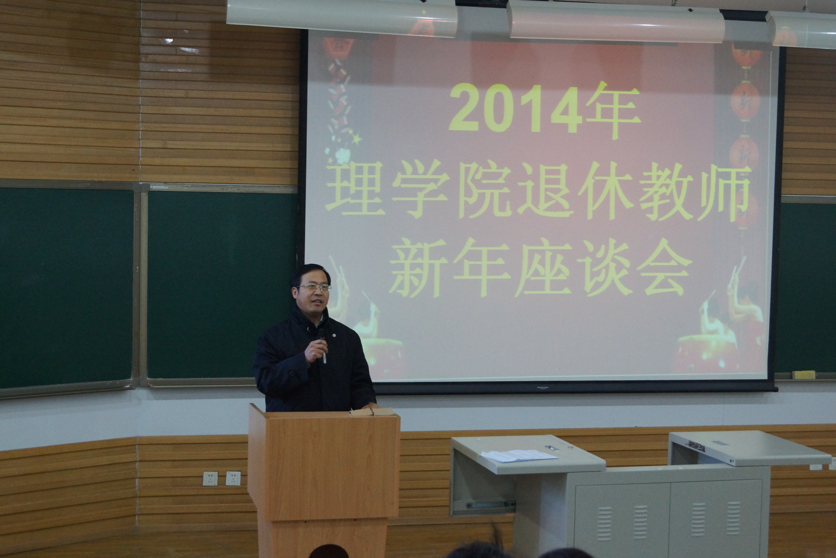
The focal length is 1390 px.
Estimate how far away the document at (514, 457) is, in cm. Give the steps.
Endpoints: (484, 457), (551, 454)
Actual size ≈ 30.7 cm
Apparent size = √((551 − 484)² + (457 − 454)²) = 67 px
Depth = focal length × actual size / apparent size = 1390 × 30.7 / 67 = 636.9 cm
